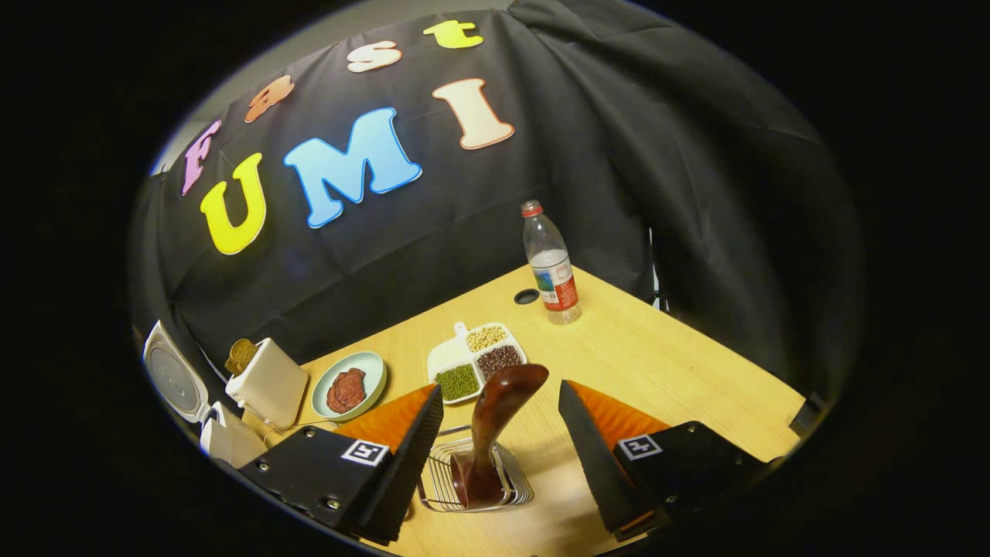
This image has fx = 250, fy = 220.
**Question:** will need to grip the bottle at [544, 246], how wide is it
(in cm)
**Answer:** 5.7cm, roughly.

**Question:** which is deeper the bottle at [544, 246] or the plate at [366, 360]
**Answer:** The plate sits farther back.

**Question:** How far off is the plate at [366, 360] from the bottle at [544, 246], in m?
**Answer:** I get 0.450m.

